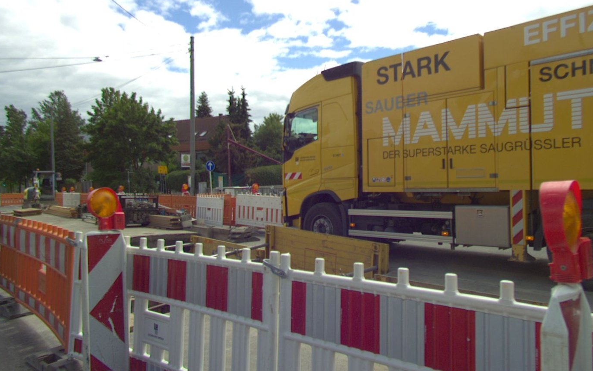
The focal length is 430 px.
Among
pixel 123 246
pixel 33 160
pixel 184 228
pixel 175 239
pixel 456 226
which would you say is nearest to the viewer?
pixel 456 226

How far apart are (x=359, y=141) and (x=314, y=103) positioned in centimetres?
134

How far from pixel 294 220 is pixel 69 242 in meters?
5.59

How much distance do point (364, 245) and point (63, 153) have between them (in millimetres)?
67064

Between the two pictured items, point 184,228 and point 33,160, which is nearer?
point 184,228

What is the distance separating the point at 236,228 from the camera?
47.7ft

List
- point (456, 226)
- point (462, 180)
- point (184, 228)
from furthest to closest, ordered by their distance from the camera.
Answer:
point (184, 228) > point (456, 226) > point (462, 180)

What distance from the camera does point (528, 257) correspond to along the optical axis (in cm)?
815

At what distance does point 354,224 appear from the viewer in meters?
8.29

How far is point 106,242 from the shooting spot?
10025mm

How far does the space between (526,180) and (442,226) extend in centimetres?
168

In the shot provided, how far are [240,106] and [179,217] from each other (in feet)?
91.8

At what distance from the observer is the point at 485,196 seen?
7.24m

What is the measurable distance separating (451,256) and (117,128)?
3730 centimetres

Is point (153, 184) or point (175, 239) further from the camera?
point (153, 184)

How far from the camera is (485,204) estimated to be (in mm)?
7187

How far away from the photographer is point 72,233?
12062mm

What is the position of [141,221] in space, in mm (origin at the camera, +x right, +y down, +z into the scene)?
(-4818, 1073, 13254)

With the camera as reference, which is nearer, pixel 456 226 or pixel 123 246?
pixel 456 226

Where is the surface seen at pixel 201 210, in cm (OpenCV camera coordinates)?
(-323, 82, 1455)

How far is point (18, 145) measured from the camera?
66208 millimetres

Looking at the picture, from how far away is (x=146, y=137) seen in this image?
41385 millimetres

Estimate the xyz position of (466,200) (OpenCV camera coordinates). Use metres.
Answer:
(2.82, 0.23, 7.29)
